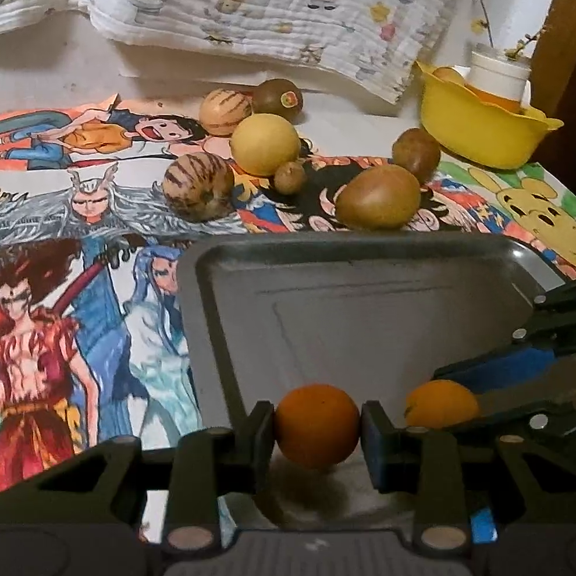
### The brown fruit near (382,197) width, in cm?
6.6 cm

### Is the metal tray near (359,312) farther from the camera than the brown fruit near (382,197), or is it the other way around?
the brown fruit

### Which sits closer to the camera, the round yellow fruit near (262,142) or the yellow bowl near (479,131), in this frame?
the round yellow fruit

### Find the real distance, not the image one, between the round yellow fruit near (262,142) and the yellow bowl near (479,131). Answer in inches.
12.0 in

